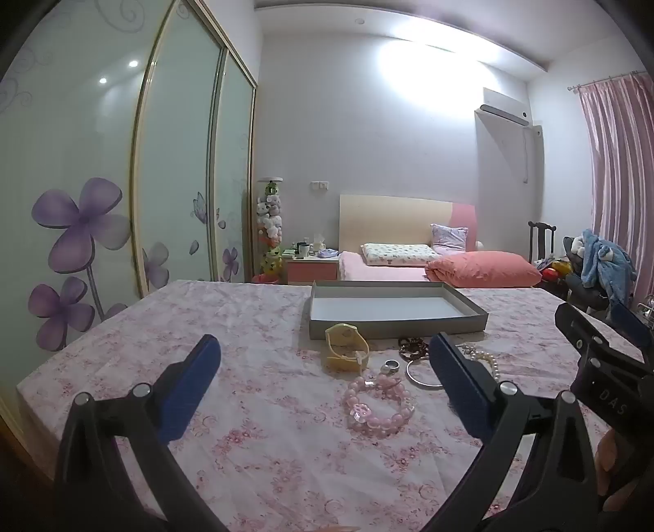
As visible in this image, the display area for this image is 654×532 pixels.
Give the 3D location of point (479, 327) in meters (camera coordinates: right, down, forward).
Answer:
(0.283, 0.111, 0.393)

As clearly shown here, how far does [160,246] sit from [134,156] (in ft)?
1.59

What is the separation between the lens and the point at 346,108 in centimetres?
219.2

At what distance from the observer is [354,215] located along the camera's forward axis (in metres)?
2.37

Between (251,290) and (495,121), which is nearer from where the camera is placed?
(251,290)

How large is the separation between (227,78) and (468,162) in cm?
250.5

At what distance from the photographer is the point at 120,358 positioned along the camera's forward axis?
26.7cm

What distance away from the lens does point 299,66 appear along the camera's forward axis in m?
2.07

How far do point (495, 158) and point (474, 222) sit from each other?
2.930 feet

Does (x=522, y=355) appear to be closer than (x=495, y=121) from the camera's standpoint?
Yes

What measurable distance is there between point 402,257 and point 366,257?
11.88 inches

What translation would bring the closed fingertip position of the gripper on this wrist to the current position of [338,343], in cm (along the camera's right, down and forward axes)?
(1.8, 8.0, 23.6)

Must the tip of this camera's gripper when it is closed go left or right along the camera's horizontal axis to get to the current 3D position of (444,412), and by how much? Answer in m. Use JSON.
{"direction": "right", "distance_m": 0.132}

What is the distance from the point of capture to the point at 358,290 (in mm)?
578

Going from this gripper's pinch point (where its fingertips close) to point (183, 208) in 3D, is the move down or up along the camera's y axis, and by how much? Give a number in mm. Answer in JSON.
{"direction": "up", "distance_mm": 371}

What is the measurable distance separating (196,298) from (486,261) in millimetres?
1511

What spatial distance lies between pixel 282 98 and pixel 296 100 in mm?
154

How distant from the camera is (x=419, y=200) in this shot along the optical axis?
2.33 meters

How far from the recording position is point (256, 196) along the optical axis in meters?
2.33

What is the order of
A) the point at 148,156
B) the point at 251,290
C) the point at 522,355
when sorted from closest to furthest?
the point at 522,355 → the point at 251,290 → the point at 148,156

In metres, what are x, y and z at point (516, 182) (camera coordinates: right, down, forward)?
(2.333, -1.030, 2.294)

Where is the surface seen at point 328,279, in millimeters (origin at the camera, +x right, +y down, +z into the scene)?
(18, 112, 2210)

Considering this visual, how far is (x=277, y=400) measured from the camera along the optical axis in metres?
0.25

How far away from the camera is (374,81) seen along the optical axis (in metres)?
2.10

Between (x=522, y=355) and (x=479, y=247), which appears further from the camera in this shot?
(x=479, y=247)

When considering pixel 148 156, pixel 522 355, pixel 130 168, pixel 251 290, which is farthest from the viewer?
pixel 148 156

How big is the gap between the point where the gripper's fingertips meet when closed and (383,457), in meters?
0.15
